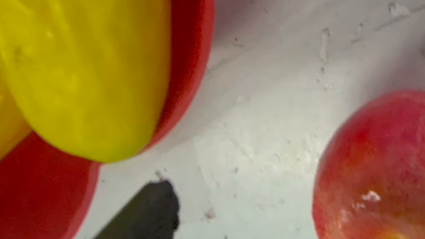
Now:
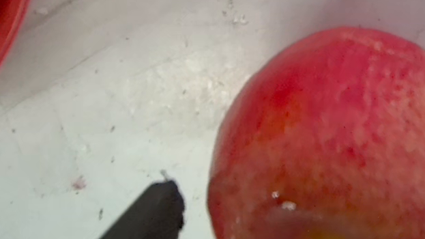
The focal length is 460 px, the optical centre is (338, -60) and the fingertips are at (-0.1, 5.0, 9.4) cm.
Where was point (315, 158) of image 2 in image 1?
[384, 177]
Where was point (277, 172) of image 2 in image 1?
[360, 186]
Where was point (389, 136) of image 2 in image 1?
out of view
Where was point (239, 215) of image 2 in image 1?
[335, 218]
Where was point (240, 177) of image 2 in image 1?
[335, 191]
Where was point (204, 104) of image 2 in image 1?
[303, 152]
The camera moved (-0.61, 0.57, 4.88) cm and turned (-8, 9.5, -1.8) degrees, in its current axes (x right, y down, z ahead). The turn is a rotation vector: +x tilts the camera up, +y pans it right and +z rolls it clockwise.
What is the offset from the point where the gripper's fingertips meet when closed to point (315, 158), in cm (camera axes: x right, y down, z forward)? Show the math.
Match in image 1: (384, 177)
Lens distortion: small, but non-square pixels can throw off triangulation
Estimated depth: about 8.2 cm
Right of the camera: about -0.4 cm
Down from the camera: about 3.6 cm
Offset = (right, down, depth) - fingertips = (-0.4, 3.6, 8.2) - (-0.1, 5.0, 9.4) = (-0.3, -1.4, -1.2) cm
Would the fingertips close on that exact spot? no
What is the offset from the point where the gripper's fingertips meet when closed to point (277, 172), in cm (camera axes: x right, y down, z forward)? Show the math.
Match in image 1: (360, 186)
Lens distortion: small, but non-square pixels can throw off triangulation
Estimated depth: about 8.3 cm
Right of the camera: about -1.1 cm
Down from the camera: about 3.9 cm
Offset = (right, down, depth) - fingertips = (-1.1, 3.9, 8.3) - (-0.1, 5.0, 9.4) = (-1.0, -1.1, -1.1) cm
Would the fingertips close on that exact spot? maybe
